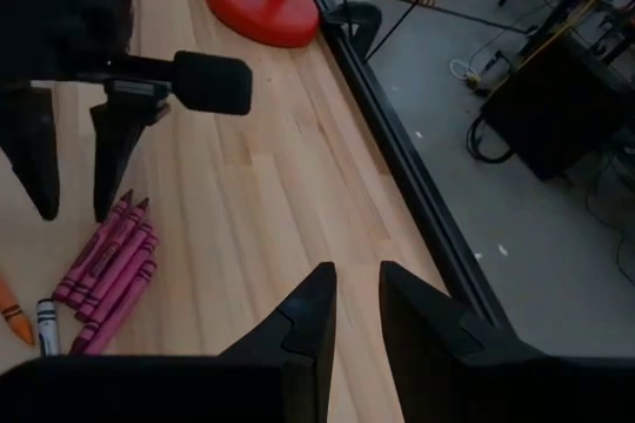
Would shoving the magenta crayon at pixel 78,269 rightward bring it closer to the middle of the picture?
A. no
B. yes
B
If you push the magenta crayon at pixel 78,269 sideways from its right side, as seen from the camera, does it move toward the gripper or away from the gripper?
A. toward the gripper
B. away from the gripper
B
